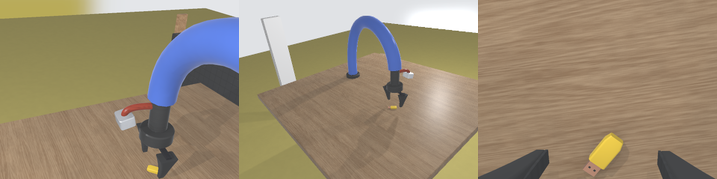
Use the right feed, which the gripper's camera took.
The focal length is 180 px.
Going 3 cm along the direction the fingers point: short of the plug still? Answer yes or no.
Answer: no
